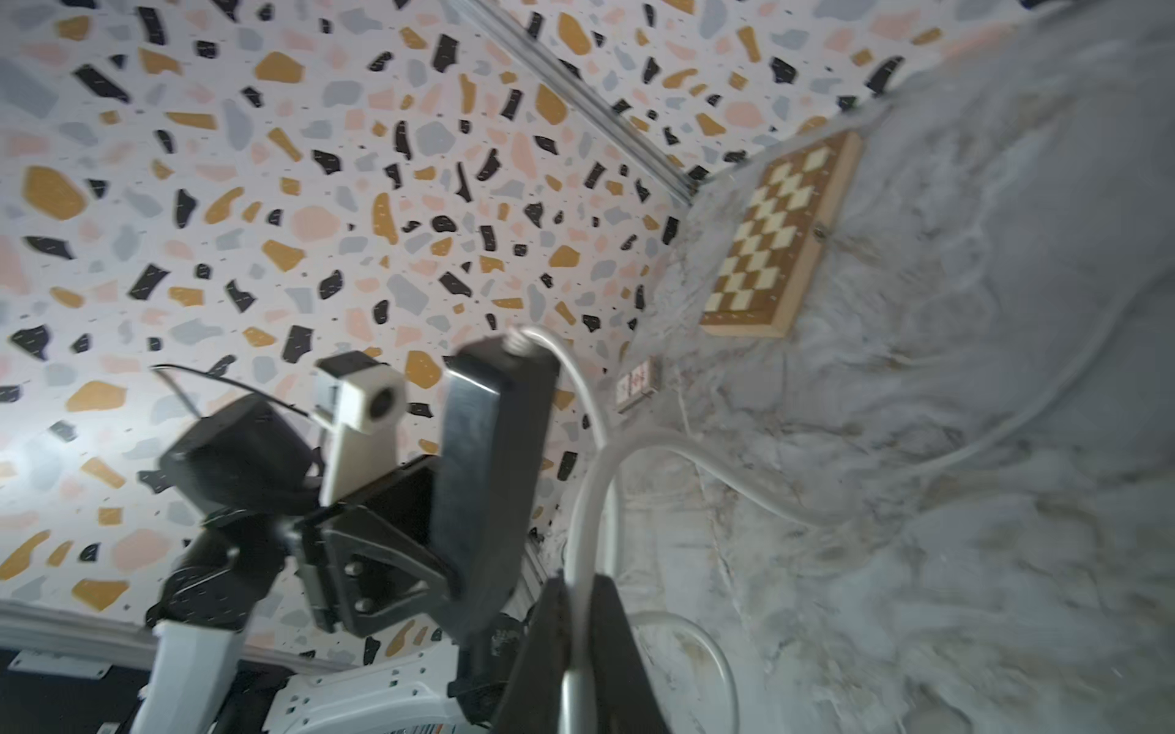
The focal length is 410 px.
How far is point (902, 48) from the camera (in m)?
0.46
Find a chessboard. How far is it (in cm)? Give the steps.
Location: (768, 266)
Opposite edges: (740, 335), (820, 140)
Size in the image = sqrt((820 - 740)^2 + (335 - 140)^2) = 211 px
Real size ≈ 24.3 cm
Distance from the camera = focal length * real size / size in the image = 410 * 24.3 / 211 = 47.2 cm
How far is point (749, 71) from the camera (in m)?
0.57
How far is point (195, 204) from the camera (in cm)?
58.4
